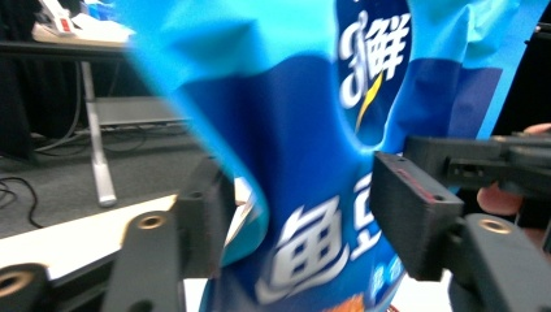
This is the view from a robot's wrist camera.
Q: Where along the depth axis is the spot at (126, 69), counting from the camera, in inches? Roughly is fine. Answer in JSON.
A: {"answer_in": 62}
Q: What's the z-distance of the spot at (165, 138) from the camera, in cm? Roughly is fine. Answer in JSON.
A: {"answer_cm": 193}
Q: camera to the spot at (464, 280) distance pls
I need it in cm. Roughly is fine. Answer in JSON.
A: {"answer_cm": 6}
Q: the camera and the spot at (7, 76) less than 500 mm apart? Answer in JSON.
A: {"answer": false}
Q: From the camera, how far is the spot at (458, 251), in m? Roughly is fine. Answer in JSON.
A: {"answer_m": 0.06}
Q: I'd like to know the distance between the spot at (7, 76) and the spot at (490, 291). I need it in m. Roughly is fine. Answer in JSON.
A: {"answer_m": 1.58}
